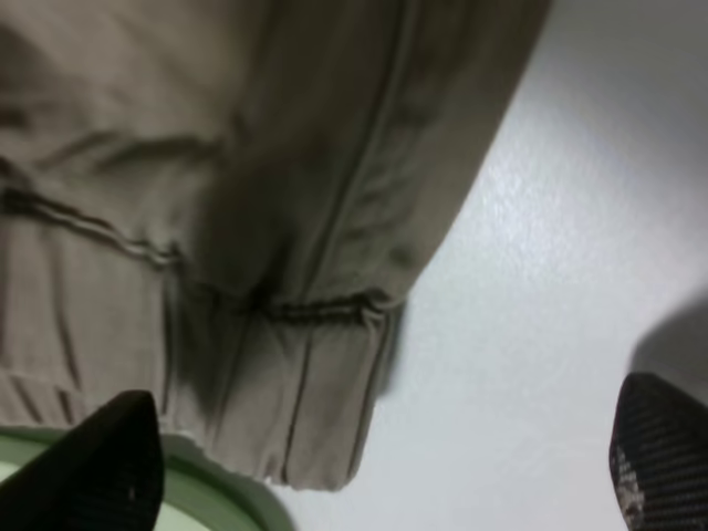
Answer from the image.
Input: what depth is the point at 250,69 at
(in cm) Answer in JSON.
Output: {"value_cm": 10.6}
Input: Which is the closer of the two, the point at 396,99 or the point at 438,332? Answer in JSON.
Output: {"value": "point at 396,99"}
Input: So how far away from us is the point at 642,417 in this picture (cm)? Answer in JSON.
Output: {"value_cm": 11.0}
